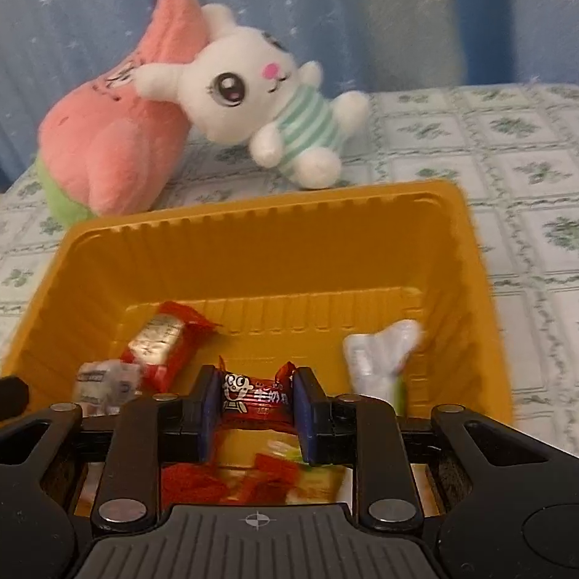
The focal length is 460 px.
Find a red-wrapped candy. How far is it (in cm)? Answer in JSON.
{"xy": [170, 337], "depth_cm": 27.7}
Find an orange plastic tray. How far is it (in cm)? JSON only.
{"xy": [293, 273], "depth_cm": 30.5}
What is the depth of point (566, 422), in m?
0.20
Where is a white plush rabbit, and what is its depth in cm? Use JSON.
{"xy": [242, 90], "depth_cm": 35.2}
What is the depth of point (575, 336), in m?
0.23
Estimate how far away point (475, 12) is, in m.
0.49
